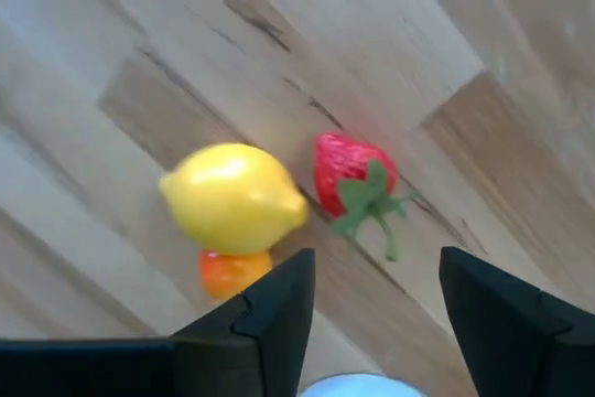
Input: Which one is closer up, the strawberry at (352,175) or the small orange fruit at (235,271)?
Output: The strawberry
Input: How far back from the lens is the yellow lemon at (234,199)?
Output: Roughly 127 mm
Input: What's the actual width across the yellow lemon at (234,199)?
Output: Roughly 45 mm
